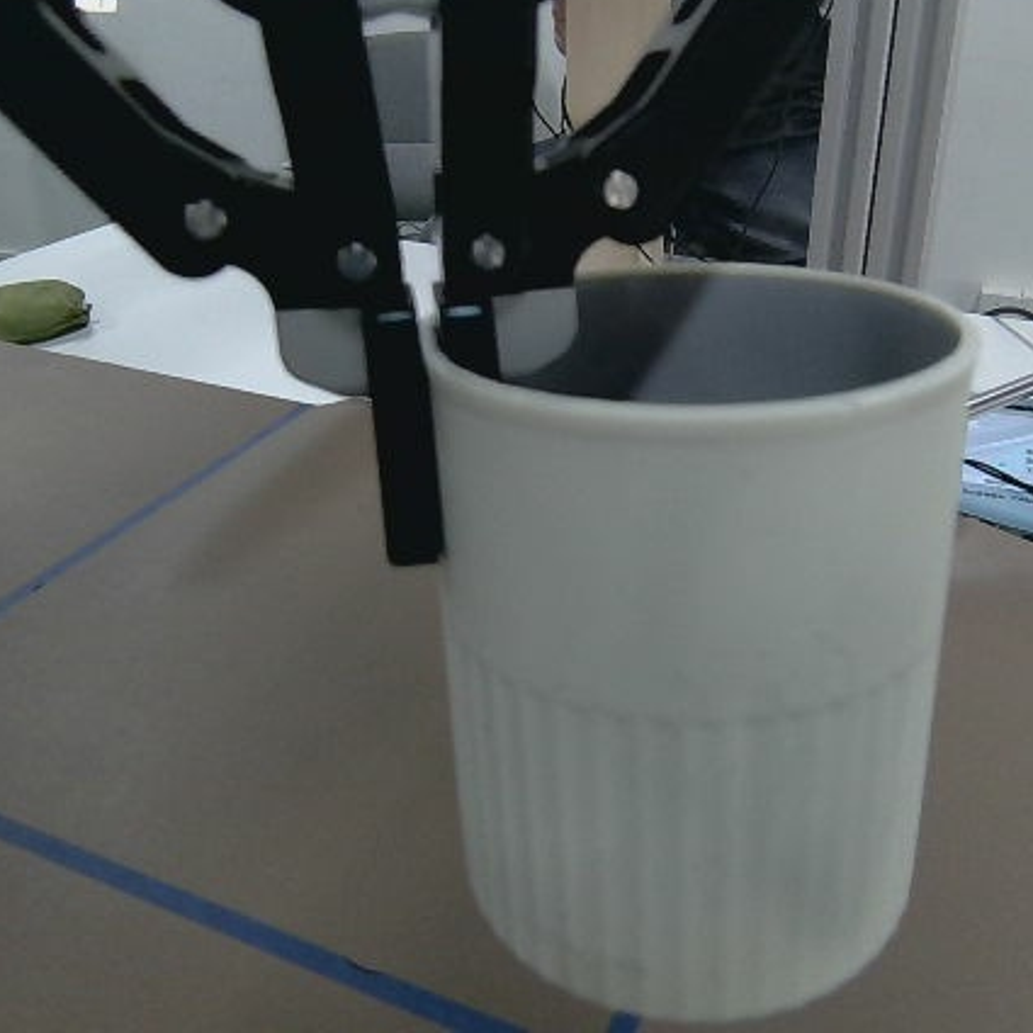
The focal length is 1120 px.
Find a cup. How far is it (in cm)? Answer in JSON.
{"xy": [698, 511], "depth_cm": 14.4}
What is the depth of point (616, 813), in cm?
16.5
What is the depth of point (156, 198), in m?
0.15
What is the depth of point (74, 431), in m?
0.80
